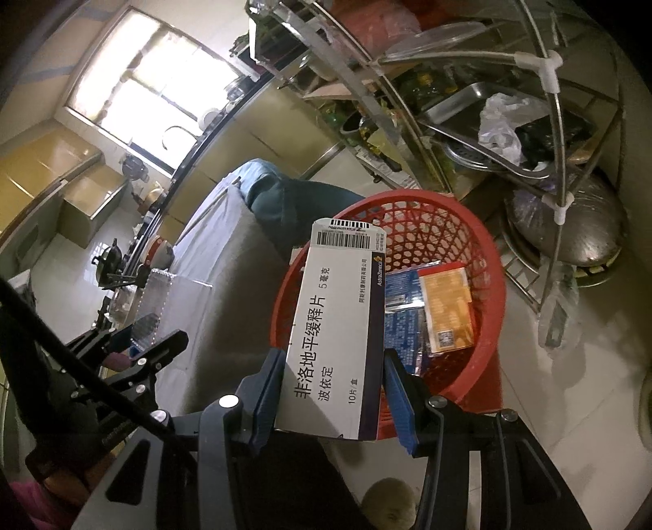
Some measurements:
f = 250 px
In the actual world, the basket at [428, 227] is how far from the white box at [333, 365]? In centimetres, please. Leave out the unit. 20.4
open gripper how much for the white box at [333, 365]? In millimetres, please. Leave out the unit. 45
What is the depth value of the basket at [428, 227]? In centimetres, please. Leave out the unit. 25.3
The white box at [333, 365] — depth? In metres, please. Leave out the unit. 0.112
